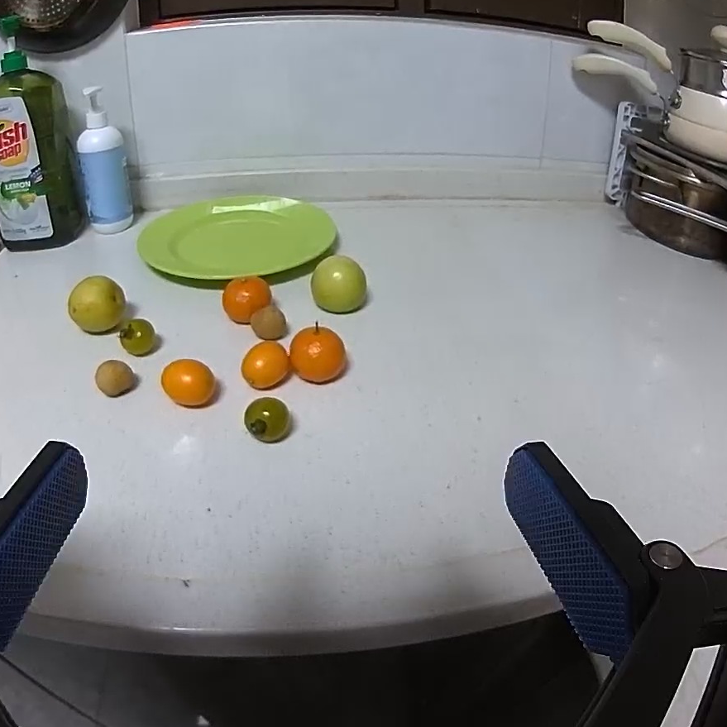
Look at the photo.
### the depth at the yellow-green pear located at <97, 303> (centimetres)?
About 40.4 cm from the camera.

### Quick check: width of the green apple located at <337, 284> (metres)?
I'd say 0.050 m.

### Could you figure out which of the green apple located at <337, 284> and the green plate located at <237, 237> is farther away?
It would be the green plate.

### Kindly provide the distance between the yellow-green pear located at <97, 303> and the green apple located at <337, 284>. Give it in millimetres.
Around 203 mm, point to point.

